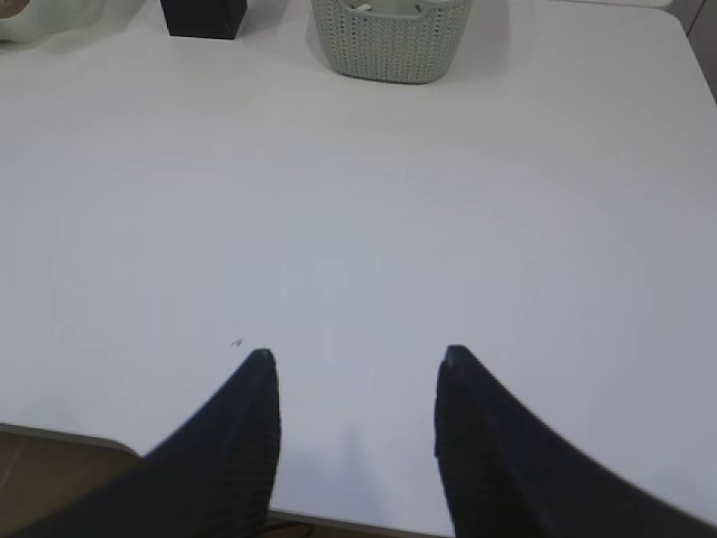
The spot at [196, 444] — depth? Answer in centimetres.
8.1 centimetres
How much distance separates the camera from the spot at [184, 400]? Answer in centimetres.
33.9 centimetres
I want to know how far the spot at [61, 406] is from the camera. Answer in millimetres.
336 millimetres
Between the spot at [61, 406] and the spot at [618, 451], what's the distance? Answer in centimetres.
33.3 centimetres
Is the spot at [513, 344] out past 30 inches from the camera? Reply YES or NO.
NO
